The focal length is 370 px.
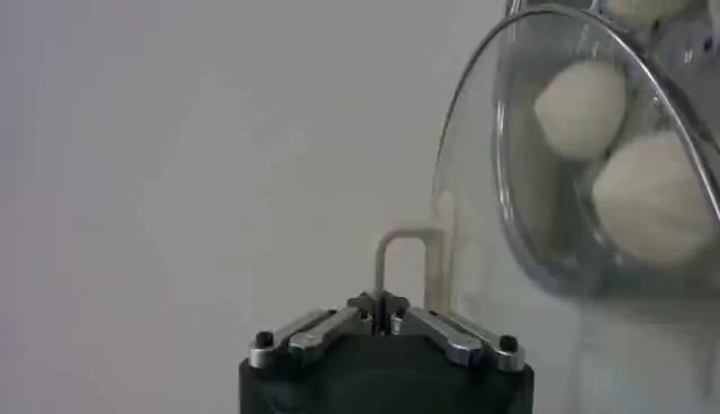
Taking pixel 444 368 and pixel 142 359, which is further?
pixel 142 359

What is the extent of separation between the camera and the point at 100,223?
0.572 metres

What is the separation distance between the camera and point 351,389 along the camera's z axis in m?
0.106

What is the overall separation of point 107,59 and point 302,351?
0.610 metres

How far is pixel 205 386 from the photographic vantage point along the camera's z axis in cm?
60.9

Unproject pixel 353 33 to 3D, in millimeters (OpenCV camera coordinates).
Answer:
(-6, -250, 530)

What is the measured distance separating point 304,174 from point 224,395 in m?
0.387

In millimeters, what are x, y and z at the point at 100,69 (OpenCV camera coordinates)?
(-379, -204, 543)

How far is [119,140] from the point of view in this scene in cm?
55.7

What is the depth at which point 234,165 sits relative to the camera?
1.836 ft

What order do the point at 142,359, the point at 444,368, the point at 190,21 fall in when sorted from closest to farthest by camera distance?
1. the point at 444,368
2. the point at 190,21
3. the point at 142,359

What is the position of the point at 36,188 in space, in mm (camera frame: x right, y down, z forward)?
(-495, -29, 568)

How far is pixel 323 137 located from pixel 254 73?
13.5cm

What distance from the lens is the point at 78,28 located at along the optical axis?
0.536 m

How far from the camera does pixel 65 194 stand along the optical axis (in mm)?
569

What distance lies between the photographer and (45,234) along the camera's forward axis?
58.0cm

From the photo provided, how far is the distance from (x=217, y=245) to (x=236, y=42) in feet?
1.005

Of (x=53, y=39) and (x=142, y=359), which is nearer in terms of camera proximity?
(x=53, y=39)

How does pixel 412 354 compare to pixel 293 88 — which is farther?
pixel 293 88

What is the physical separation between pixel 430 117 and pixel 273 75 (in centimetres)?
23.5

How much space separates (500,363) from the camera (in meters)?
0.120

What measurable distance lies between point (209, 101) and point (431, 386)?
544mm

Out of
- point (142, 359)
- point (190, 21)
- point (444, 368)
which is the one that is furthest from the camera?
point (142, 359)
